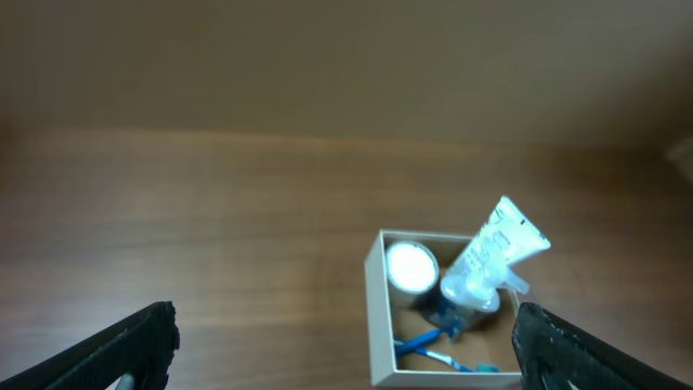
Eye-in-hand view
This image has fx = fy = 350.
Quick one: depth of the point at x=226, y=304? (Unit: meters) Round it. Somewhere near 0.50 m.
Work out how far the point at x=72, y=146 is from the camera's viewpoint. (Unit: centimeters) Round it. 61 cm, roughly.
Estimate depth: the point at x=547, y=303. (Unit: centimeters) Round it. That's 59 cm.
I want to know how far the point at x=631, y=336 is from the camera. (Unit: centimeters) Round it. Looks like 58 cm.
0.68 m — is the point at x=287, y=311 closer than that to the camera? yep
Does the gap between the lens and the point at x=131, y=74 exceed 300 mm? yep
